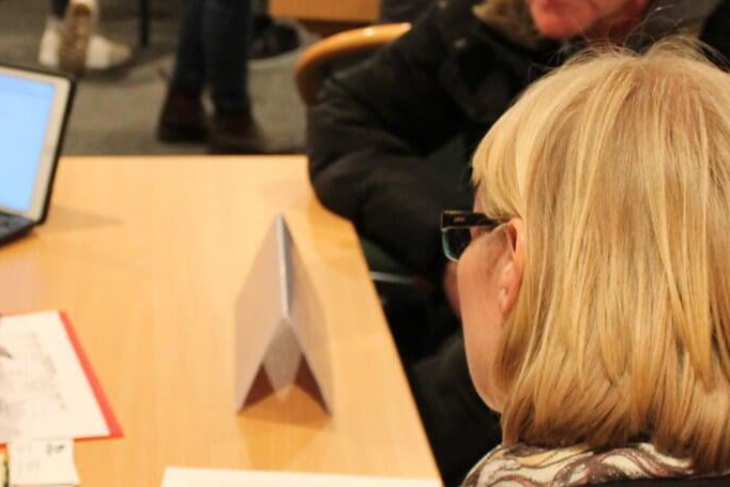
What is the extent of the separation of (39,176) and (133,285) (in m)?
0.25

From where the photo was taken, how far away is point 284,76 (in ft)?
16.8

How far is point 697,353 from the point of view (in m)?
0.95

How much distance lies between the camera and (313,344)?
5.67ft

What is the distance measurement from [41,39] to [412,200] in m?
3.49

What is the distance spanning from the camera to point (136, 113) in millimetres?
4735

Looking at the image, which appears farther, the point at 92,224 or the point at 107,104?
the point at 107,104

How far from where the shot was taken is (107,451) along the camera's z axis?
5.19ft

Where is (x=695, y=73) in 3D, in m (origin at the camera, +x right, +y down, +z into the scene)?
(0.21, -0.11, 1.04)

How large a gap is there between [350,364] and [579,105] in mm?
825

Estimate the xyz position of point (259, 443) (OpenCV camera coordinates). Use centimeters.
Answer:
(-11, 20, 162)

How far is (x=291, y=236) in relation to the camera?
203 centimetres

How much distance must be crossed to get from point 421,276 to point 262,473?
852mm

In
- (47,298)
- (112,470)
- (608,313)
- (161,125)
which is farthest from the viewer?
(161,125)

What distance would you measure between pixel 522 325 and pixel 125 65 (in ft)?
14.2

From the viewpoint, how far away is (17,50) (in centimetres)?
529

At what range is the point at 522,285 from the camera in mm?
989

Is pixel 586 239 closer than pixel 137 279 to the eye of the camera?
Yes

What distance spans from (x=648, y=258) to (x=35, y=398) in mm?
882

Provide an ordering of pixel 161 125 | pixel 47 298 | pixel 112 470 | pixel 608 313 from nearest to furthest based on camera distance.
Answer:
pixel 608 313, pixel 112 470, pixel 47 298, pixel 161 125

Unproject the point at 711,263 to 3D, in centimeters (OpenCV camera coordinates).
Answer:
(20, 1, 96)

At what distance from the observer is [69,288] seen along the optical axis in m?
1.94

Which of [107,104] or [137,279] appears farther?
[107,104]
